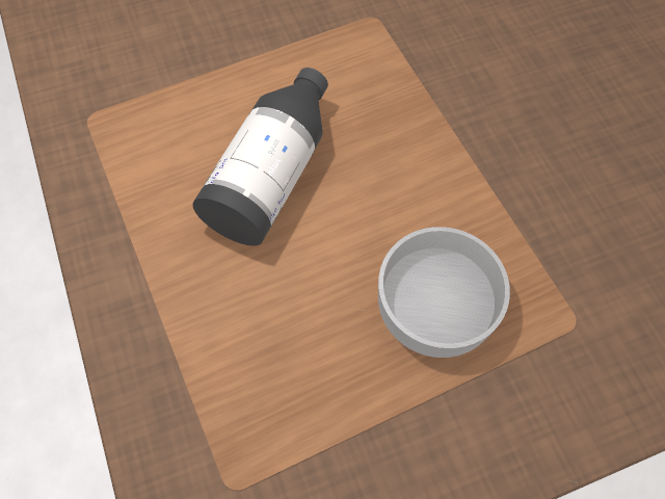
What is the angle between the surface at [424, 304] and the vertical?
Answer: 90 deg
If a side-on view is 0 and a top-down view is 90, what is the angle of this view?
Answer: 64 deg
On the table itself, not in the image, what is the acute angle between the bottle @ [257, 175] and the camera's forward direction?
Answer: 23 deg
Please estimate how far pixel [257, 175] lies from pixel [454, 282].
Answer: 19.2 cm
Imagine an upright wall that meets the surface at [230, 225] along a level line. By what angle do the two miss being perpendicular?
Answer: 90 deg
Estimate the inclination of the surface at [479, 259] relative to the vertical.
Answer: 5 deg
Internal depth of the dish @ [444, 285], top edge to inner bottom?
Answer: 2.9 cm
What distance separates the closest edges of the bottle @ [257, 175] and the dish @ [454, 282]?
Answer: 10.0 cm
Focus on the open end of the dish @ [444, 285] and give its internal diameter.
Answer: 9.9 cm
